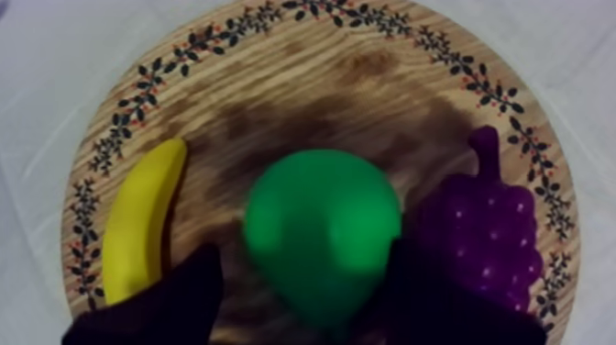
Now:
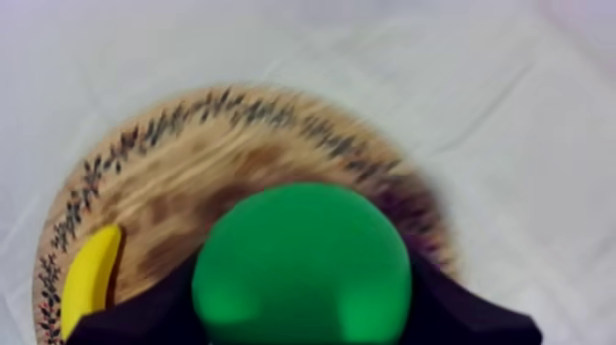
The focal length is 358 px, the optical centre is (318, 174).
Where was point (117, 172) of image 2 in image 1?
[183, 76]
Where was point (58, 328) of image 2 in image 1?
[93, 274]
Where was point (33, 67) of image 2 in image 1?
out of view
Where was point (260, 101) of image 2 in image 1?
[366, 7]
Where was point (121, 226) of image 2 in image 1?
[186, 140]
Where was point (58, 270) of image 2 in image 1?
[96, 199]
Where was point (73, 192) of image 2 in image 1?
[122, 101]
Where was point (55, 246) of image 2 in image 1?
[94, 168]
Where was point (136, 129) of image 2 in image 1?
[209, 29]
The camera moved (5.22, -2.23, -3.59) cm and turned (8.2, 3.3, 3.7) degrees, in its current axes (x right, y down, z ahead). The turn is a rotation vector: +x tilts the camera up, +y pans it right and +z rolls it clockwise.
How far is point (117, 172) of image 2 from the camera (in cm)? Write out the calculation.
In image 1: (183, 76)
Lens distortion: too large to triangulate
Estimated depth ≈ 22.5 cm
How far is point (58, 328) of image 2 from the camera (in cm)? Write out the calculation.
In image 1: (93, 274)
Lens distortion: too large to triangulate
Estimated depth ≈ 18.7 cm
